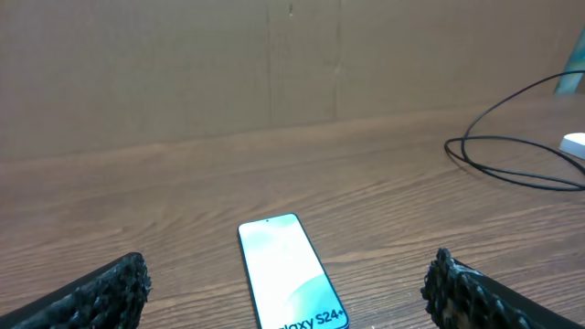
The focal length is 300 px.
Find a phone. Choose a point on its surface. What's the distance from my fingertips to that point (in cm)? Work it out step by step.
Where the fingertips would meet: at (290, 270), depth ≈ 9.5 cm
Phone: at (297, 302), depth ≈ 26.6 cm
Forward = object depth - fingertip depth = 26.6 - 9.5 = 17.1 cm
Right of the fingertips ≈ 0.5 cm
Down from the fingertips ≈ 9.0 cm
Total distance = sqrt(forward^2 + right^2 + down^2) = sqrt(17.1^2 + 0.5^2 + 9.0^2) = 19.3 cm
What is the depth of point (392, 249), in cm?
33.2
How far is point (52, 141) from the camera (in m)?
0.518
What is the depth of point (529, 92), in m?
0.808
